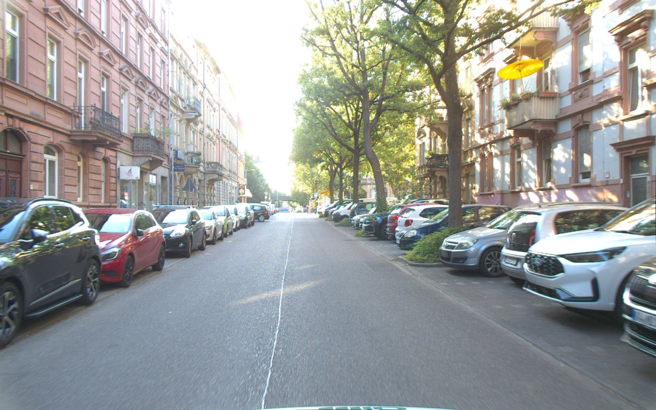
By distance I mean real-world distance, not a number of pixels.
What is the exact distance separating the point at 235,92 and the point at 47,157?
56062 millimetres

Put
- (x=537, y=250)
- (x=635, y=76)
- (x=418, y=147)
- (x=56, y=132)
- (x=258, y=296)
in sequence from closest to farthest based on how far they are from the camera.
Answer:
(x=537, y=250), (x=258, y=296), (x=635, y=76), (x=56, y=132), (x=418, y=147)

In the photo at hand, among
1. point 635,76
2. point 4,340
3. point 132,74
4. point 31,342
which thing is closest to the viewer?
point 4,340

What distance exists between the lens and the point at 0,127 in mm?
16372

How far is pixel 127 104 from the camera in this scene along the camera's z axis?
28.9m

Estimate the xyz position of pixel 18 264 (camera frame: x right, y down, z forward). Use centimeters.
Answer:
(-373, 71, 654)

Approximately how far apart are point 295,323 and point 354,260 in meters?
8.44

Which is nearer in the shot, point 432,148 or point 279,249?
point 279,249

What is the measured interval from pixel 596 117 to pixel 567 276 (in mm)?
15969

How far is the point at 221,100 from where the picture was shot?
62.9m

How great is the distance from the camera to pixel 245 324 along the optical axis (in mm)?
7282

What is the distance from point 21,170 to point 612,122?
2015 cm

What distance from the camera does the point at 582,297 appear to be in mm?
6717

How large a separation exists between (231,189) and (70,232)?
217ft

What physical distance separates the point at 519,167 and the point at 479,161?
16.1ft

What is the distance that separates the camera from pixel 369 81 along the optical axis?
28917 mm

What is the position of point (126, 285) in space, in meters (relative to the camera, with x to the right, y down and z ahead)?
(-4.01, 1.54, 10.71)

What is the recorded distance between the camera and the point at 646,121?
1747 centimetres

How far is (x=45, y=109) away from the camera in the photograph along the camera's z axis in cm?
1933

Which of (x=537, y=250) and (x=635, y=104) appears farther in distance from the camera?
(x=635, y=104)

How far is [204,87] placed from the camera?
5183 centimetres

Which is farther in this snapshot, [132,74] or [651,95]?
[132,74]

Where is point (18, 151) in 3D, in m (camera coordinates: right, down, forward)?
(-10.41, -1.59, 18.22)
